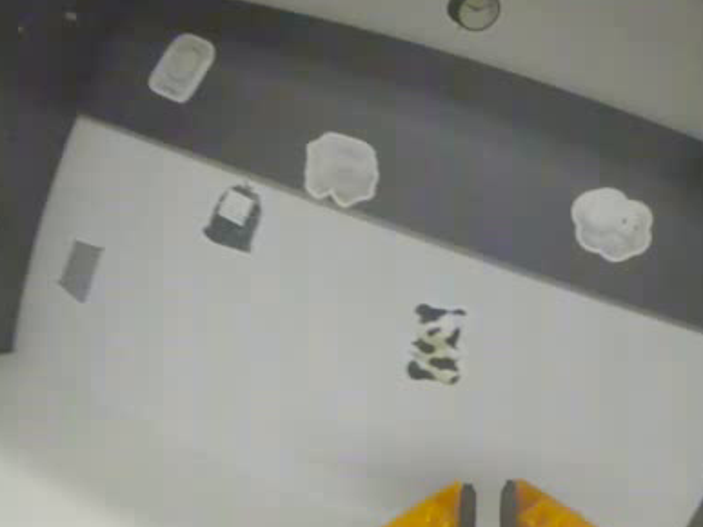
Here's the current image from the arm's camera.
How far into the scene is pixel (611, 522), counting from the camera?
31.2 centimeters from the camera.
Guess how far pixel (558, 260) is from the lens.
Somewhere near 31.7 centimeters.
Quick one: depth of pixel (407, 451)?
34.6 centimeters, roughly.
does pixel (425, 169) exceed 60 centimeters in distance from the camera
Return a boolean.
false
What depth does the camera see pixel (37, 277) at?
About 40.4 centimeters from the camera.
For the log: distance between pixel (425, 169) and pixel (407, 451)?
It's about 19.6 centimeters.
